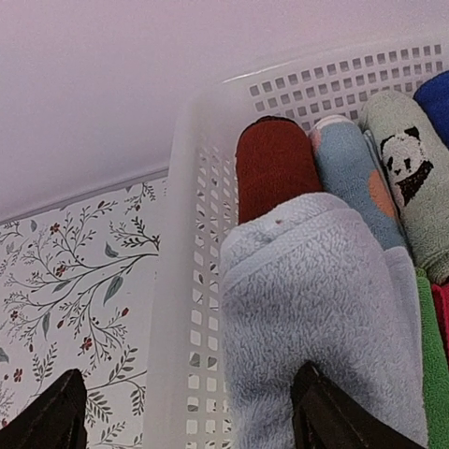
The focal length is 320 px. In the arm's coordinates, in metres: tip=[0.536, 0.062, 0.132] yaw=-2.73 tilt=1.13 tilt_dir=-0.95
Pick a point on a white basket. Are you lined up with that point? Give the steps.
White basket: pixel (189, 187)
Going straight down, the gripper lands at: (269, 401)
Gap right in the picture ≈ -0.009 m
Gap up in the picture ≈ 0.110 m
Picture right, in the arm's axes = (cos(yaw), sin(yaw)) = (cos(-2.73), sin(-2.73)) = (-0.916, -0.400)
Picture up, in the arm's axes = (-sin(yaw), cos(yaw)) = (0.400, -0.916)
Move = gap right × picture right + gap up × picture up = -0.009 × (-0.916, -0.400) + 0.110 × (0.400, -0.916) = (0.052, -0.097) m
Goal = tip + move = (0.536, 0.062) + (0.052, -0.097) = (0.588, -0.035) m
Distance to move = √(0.052² + (-0.097)²) = 0.110 m
Lined up (within 0.02 m)? 0.110 ≥ 0.02, so no
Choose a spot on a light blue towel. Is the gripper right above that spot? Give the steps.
Light blue towel: pixel (315, 310)
Going straight down, the gripper lands at: (269, 401)
Gap right in the picture ≈ 0.042 m
Gap up in the picture ≈ 0.019 m
Picture right, in the arm's axes = (cos(yaw), sin(yaw)) = (cos(-2.73), sin(-2.73)) = (-0.916, -0.400)
Picture up, in the arm's axes = (-sin(yaw), cos(yaw)) = (0.400, -0.916)
Move = gap right × picture right + gap up × picture up = 0.042 × (-0.916, -0.400) + 0.019 × (0.400, -0.916) = (-0.031, -0.034) m
Goal = tip + move = (0.536, 0.062) + (-0.031, -0.034) = (0.505, 0.028) m
Distance to move = √((-0.031)² + (-0.034)²) = 0.046 m
Lined up (within 0.02 m)? 0.046 ≥ 0.02, so no
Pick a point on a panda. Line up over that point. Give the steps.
Panda: pixel (418, 187)
Going straight down, the gripper lands at: (269, 401)
Gap right in the picture ≈ 0.121 m
Gap up in the picture ≈ 0.090 m
Picture right, in the arm's axes = (cos(yaw), sin(yaw)) = (cos(-2.73), sin(-2.73)) = (-0.916, -0.400)
Picture up, in the arm's axes = (-sin(yaw), cos(yaw)) = (0.400, -0.916)
Move = gap right × picture right + gap up × picture up = 0.121 × (-0.916, -0.400) + 0.090 × (0.400, -0.916) = (-0.075, -0.131) m
Goal = tip + move = (0.536, 0.062) + (-0.075, -0.131) = (0.461, -0.069) m
Distance to move = √((-0.075)² + (-0.131)²) = 0.151 m
Lined up before the move (within 0.02 m)? 0.151 ≥ 0.02, so no
